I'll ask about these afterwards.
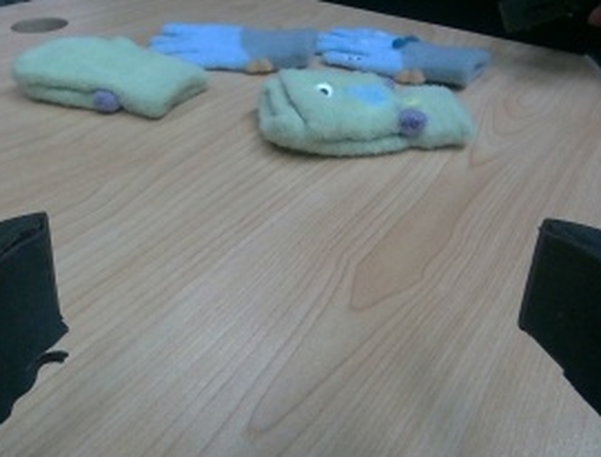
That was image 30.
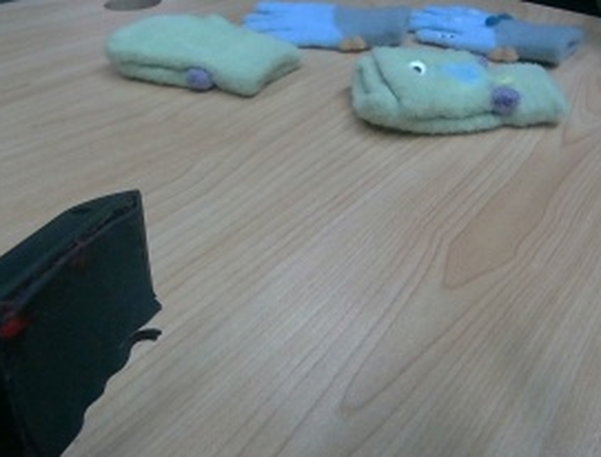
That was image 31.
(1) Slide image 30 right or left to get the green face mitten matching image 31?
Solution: right
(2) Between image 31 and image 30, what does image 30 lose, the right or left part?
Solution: left
